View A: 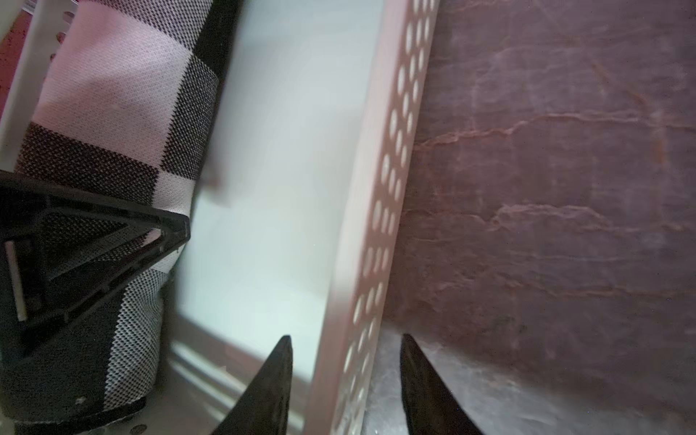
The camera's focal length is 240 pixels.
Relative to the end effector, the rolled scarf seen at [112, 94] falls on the left.
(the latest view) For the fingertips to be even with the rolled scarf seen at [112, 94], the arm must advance 0.09 metres.
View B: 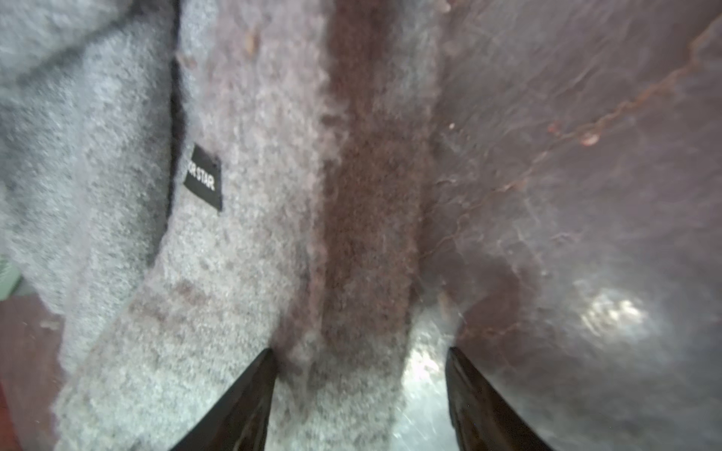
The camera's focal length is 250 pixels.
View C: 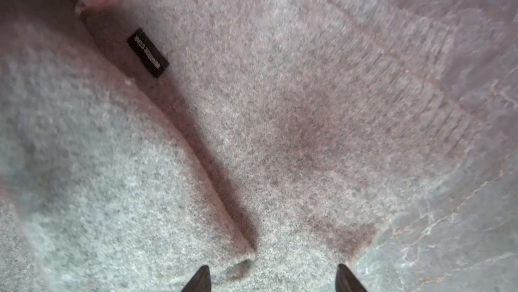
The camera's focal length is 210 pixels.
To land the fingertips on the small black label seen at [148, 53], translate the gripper 0.10 metres to the left, 0.08 metres up and 0.13 metres forward.
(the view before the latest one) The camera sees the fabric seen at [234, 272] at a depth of 0.09 metres.
